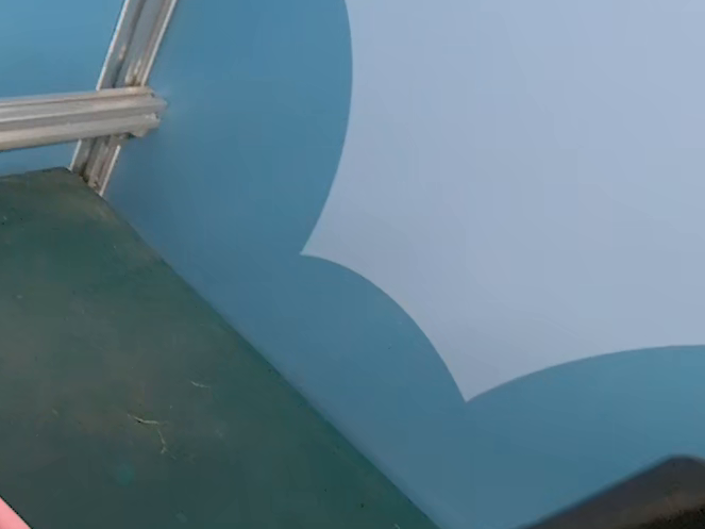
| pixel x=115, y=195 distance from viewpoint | 805 mm. |
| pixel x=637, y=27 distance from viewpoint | 593 mm. |
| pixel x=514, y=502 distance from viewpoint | 694 mm. |
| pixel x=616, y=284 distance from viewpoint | 628 mm. |
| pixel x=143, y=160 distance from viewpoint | 788 mm. |
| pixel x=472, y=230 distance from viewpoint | 663 mm. |
